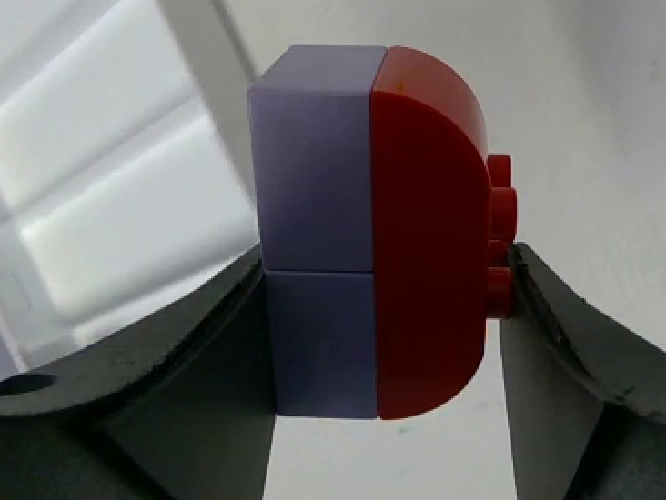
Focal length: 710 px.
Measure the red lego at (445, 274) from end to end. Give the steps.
Actual size ≈ 6.0 cm
Edge pixels: (441, 63), (448, 399)
Apparent size = √((448 − 441)² + (399 − 63)²) = 336 px
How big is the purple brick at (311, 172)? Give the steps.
Actual size ≈ 4.0 cm
Edge pixels: (307, 269), (318, 46)
Apparent size = √((318 − 307)² + (269 − 46)²) = 223 px
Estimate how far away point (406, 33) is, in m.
0.32
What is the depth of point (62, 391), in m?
0.07
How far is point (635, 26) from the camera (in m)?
0.28
